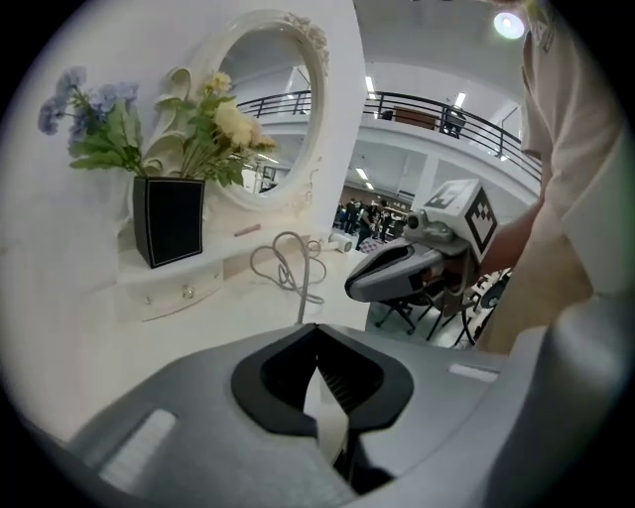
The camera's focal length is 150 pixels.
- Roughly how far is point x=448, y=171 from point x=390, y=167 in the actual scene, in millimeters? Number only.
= 1385
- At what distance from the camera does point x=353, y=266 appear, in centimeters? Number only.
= 61.1
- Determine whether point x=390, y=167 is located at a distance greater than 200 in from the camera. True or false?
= false
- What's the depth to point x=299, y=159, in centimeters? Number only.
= 59.4
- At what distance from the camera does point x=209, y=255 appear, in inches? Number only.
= 9.0
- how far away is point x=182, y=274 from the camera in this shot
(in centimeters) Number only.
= 18.0
